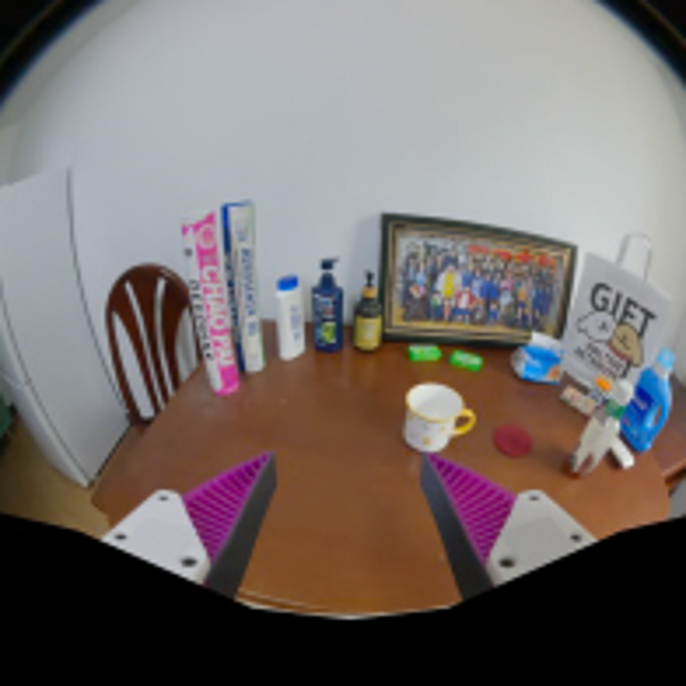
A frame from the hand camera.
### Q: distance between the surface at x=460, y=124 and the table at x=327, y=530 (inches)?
38in

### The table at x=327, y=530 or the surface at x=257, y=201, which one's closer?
The table at x=327, y=530

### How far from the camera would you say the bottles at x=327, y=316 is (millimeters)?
737mm

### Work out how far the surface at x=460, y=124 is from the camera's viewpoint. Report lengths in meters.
0.63m

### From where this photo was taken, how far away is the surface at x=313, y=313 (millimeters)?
752mm

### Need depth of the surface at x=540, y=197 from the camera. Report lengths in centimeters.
68cm

